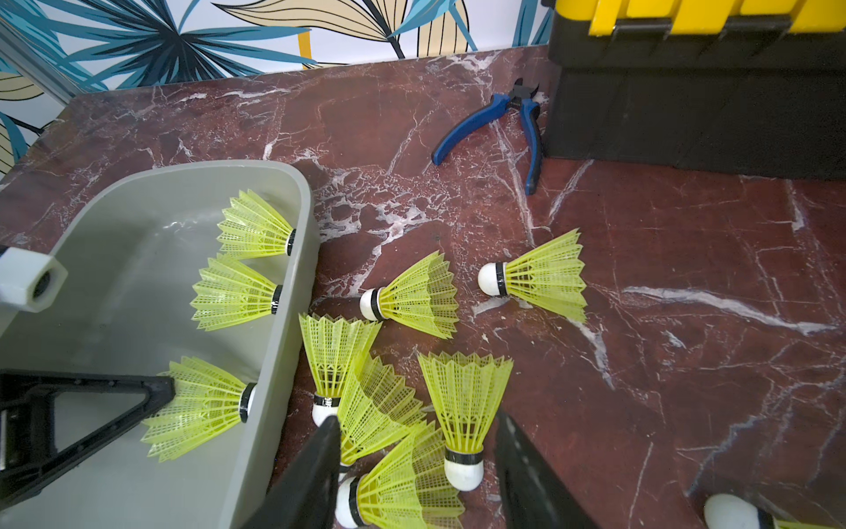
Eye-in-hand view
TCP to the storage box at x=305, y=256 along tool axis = 16.5 centimeters
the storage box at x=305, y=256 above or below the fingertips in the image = above
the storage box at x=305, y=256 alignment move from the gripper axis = left 9.6 centimeters, then down 2.2 centimeters
